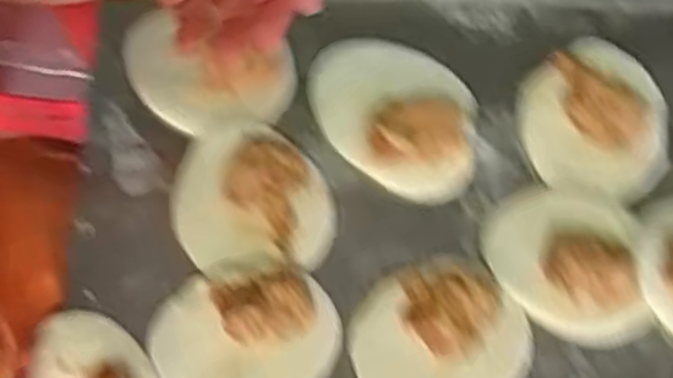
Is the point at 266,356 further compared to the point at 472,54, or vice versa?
the point at 472,54

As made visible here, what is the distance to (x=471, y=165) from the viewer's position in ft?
1.666

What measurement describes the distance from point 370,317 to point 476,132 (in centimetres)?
13.2

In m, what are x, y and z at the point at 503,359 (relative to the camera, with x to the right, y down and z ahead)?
(0.092, 0.094, 0.477)

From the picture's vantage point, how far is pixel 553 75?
0.524 m

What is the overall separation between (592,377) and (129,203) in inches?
11.23

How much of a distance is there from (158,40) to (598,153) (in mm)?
270

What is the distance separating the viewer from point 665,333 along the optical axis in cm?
49.3

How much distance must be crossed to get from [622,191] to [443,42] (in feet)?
0.462

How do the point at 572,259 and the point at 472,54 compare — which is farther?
the point at 472,54

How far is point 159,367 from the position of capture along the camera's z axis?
0.469 metres

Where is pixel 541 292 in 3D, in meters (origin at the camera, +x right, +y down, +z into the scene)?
(0.114, 0.058, 0.486)

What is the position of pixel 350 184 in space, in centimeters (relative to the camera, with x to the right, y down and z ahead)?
(0.8, -0.3, 51.3)

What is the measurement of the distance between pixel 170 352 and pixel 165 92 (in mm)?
155

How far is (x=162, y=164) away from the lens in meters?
0.509

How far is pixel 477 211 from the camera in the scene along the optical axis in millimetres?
516

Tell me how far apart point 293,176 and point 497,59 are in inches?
6.10

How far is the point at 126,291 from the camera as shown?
48.4 cm

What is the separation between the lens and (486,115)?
530 millimetres

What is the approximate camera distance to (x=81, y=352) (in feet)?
1.546

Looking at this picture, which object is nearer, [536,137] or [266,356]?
[266,356]
